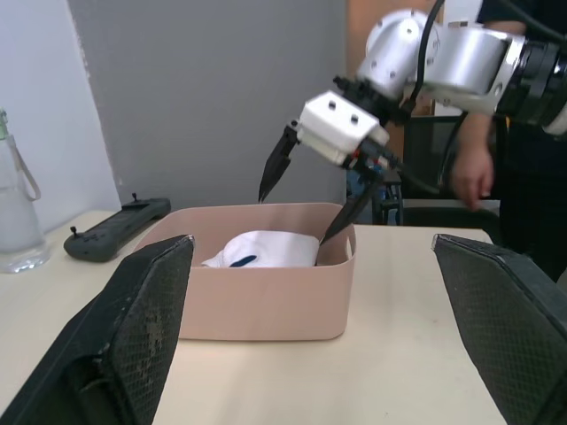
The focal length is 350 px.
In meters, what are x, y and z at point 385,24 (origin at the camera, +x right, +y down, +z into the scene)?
(0.089, -0.157, 0.295)

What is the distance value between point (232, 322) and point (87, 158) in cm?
60.1

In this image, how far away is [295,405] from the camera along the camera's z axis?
288 mm

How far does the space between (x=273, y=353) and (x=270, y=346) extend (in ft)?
0.035

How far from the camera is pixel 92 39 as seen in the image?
2.358ft

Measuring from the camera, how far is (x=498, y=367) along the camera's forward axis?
7.3 cm

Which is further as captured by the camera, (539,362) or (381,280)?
(381,280)

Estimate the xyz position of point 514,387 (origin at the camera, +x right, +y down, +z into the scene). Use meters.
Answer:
(0.046, 0.035, 0.068)

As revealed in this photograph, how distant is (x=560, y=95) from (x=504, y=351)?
0.283 m

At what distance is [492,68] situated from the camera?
0.883 feet

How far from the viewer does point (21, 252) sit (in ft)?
1.788

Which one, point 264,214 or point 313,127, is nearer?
point 313,127

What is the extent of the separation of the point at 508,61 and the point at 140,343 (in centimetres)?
31.7

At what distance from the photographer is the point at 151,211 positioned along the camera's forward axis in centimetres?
67.8

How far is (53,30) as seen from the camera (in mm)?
680

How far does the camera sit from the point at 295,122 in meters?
0.323

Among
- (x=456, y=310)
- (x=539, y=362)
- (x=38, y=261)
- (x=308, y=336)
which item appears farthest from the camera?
(x=38, y=261)

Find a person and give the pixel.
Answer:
[473, 164]
